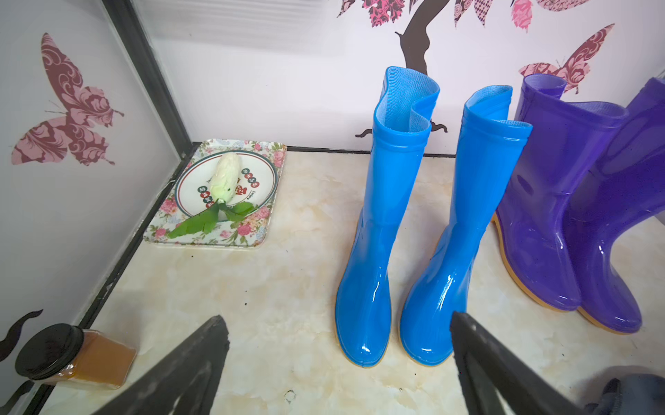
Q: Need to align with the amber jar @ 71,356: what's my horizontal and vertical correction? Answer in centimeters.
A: left: 26.4 centimeters / down: 14.8 centimeters
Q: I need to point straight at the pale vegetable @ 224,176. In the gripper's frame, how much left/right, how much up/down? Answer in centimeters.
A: left: 22.1 centimeters / down: 8.4 centimeters
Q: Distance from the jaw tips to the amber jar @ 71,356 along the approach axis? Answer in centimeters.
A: 7.9 centimeters
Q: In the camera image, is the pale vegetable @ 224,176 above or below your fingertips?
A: above
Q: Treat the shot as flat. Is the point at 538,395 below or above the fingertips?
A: below
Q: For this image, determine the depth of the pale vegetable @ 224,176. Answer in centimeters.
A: 46.7 centimeters
